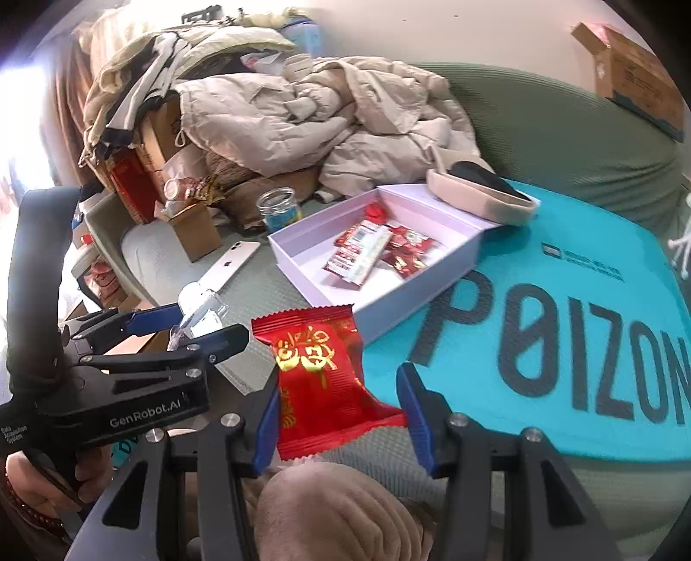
[request] When you look at this picture and think about how far things are from the camera, which would you say is nearer, the spot at pixel x=288, y=329 or the spot at pixel x=255, y=305?
[reply] The spot at pixel x=288, y=329
[request] I need the actual distance from the spot at pixel x=288, y=329 to the spot at pixel x=514, y=174, not the on-screen one. [cm]
[reply] About 75.3 cm
[request] The spot at pixel x=514, y=174 vs the spot at pixel x=445, y=458: is the first one nearer the camera? True or false?
[reply] False
